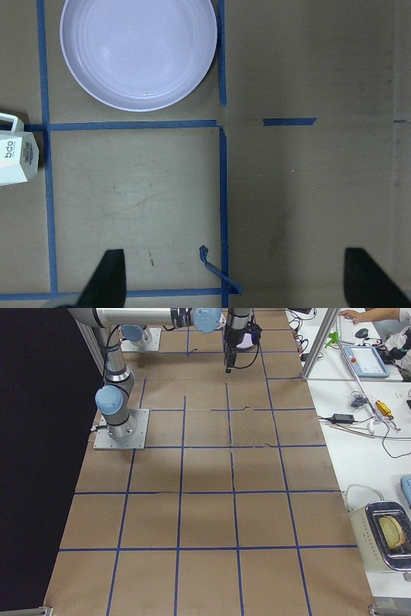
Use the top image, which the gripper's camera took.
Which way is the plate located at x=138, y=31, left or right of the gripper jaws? Should be left.
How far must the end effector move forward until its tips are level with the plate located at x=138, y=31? 0.334m more.
